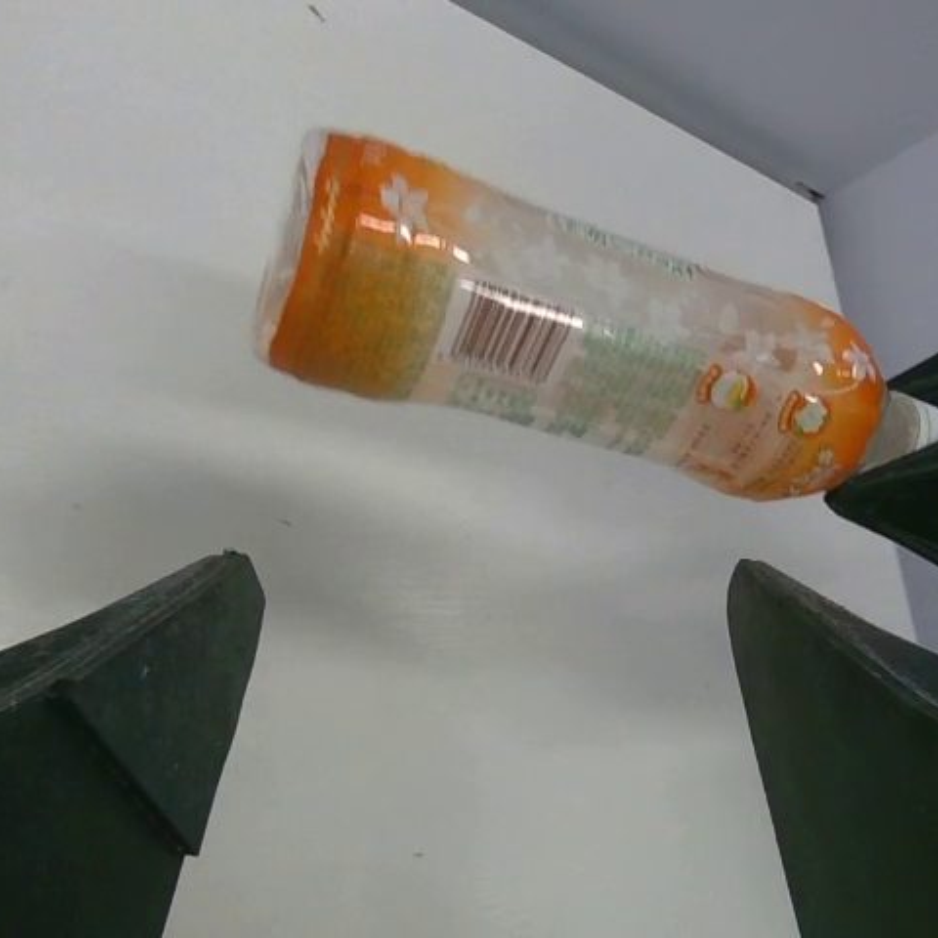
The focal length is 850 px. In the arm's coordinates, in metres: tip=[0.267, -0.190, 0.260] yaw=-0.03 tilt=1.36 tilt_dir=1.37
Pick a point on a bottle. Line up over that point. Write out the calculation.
Bottle: at (452, 298)
Going straight down, the gripper lands at: (111, 718)
Gap right in the picture: about 0.005 m
Gap up in the picture: about 0.073 m
Picture right, in the arm's axes = (cos(yaw), sin(yaw)) = (cos(-0.03), sin(-0.03)) = (1.000, -0.030)
Picture up, in the arm's axes = (-sin(yaw), cos(yaw)) = (0.030, 1.000)
Move = gap right * picture right + gap up * picture up = 0.005 * (1.000, -0.030) + 0.073 * (0.030, 1.000) = (0.007, 0.073) m
New position = tip + move = (0.267, -0.190) + (0.007, 0.073) = (0.274, -0.117) m
Length of the move = sqrt(0.007^2 + 0.073^2) = 0.073 m
Lined up to begin with (within 0.02 m)? 0.073 >= 0.02, so no
